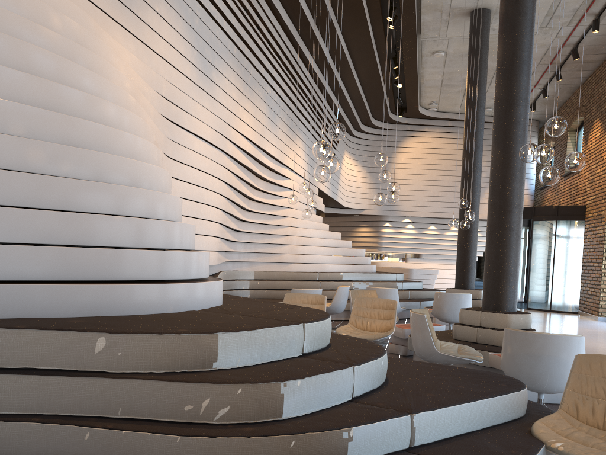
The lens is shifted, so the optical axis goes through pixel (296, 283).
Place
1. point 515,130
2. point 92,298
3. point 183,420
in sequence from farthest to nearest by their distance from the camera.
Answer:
1. point 515,130
2. point 92,298
3. point 183,420

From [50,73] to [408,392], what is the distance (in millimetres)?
2637

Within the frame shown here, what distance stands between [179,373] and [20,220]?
113 cm

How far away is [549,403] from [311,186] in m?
8.16

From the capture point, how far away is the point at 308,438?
211 centimetres

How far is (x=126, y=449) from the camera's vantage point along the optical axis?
6.73 feet

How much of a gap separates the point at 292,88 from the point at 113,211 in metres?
7.58

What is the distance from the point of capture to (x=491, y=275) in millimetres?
5874

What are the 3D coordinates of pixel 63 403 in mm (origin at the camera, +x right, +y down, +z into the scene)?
(-969, 495, 2161)

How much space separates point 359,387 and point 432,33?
414 inches

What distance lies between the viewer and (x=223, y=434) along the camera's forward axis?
205cm

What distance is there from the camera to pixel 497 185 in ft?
19.1

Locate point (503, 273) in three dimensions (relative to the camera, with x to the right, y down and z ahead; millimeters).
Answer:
(2294, -118, 5800)

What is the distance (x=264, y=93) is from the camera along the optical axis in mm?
8059

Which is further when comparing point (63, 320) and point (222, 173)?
point (222, 173)

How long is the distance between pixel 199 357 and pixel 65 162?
1365 mm

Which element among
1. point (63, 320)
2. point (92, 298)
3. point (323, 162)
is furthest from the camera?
point (323, 162)

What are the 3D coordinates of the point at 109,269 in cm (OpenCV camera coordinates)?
(-100, -8, 279)

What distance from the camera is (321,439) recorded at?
213 centimetres

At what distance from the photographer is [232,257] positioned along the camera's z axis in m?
9.48

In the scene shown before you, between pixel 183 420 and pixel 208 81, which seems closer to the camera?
pixel 183 420

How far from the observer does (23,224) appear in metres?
2.55

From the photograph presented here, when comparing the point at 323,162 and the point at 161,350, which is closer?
the point at 161,350
